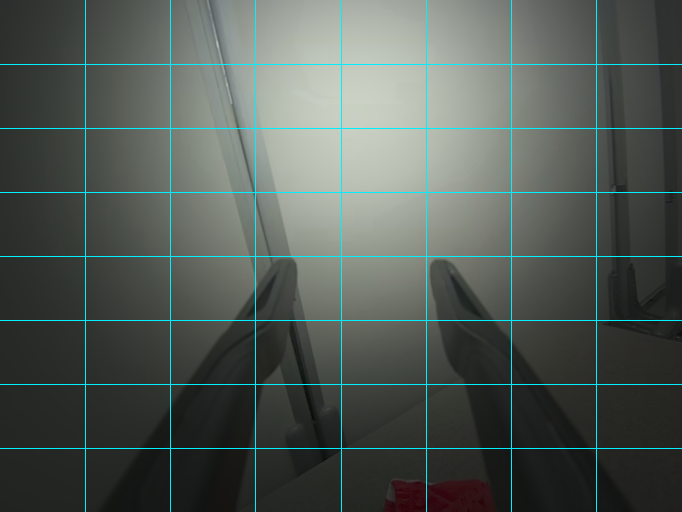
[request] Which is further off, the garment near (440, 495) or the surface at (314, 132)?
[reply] The surface at (314, 132)
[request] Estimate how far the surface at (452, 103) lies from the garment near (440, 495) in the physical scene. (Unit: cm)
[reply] 67.1 cm
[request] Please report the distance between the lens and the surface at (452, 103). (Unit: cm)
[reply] 68.8 cm
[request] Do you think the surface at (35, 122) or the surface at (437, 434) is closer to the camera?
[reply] The surface at (437, 434)
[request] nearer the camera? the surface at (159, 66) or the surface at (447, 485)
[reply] The surface at (447, 485)
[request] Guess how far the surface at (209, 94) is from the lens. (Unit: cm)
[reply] 51.9 cm
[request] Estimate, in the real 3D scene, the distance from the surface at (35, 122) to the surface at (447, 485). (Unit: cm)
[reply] 61.4 cm
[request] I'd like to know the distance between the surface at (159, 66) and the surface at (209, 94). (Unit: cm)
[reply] 7.0 cm
